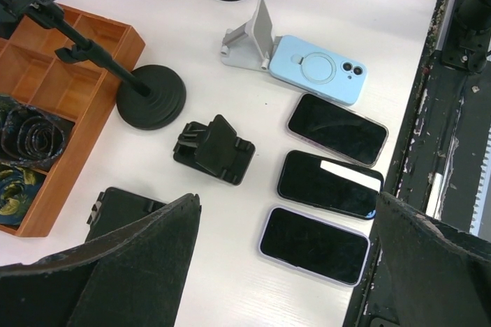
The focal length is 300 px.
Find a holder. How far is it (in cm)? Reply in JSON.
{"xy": [210, 150], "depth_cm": 38.8}
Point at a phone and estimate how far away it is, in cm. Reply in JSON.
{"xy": [327, 74], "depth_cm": 48.3}
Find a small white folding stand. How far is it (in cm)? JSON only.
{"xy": [239, 58], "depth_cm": 50.1}
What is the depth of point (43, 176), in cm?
42.1
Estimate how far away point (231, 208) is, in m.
0.451
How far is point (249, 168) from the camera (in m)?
0.466
